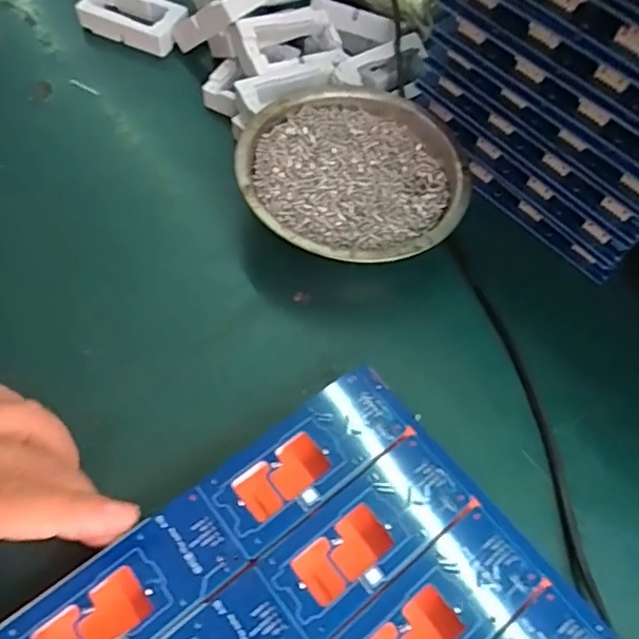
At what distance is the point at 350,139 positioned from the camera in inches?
13.60

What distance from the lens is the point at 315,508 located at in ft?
0.824

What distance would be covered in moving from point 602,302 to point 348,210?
0.548 feet

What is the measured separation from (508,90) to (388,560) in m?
0.249

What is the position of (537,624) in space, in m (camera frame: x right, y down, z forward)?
(0.087, 0.122, 0.235)

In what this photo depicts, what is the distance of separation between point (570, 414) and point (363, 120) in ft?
0.673

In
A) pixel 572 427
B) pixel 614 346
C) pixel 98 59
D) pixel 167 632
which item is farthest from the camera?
pixel 98 59

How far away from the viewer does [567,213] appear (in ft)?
1.122

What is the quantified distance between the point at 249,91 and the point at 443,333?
188 millimetres

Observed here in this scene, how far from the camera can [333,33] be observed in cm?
39.4

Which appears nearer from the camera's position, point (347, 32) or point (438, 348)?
point (438, 348)

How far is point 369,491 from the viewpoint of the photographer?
0.255 m

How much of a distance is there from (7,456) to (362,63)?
31.1cm

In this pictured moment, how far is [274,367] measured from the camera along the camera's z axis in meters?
0.313

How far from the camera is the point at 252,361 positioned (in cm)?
31.3

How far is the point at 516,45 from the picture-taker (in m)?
0.300

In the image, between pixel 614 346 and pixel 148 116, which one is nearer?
pixel 614 346

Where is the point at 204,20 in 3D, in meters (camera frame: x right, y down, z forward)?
(-0.077, -0.199, 0.393)

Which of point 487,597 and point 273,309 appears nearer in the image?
point 487,597

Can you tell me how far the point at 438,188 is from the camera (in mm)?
336

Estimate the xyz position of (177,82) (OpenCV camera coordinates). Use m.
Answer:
(-0.098, -0.163, 0.407)

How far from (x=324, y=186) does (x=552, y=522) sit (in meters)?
0.207

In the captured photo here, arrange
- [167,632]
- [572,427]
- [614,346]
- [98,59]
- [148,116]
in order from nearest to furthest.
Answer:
[167,632] < [572,427] < [614,346] < [148,116] < [98,59]
